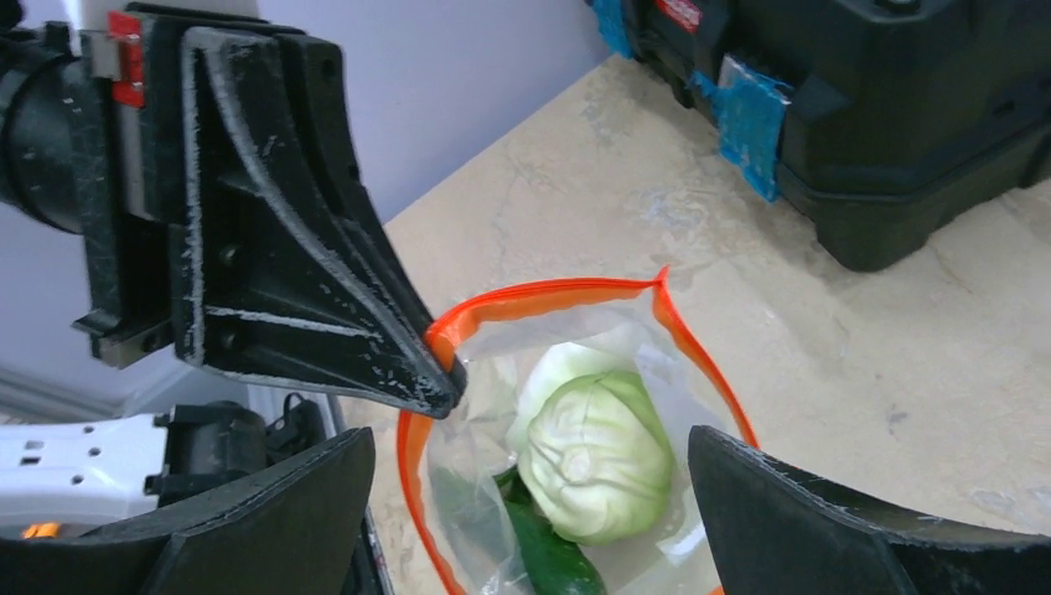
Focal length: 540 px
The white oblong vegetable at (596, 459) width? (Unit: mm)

79 mm

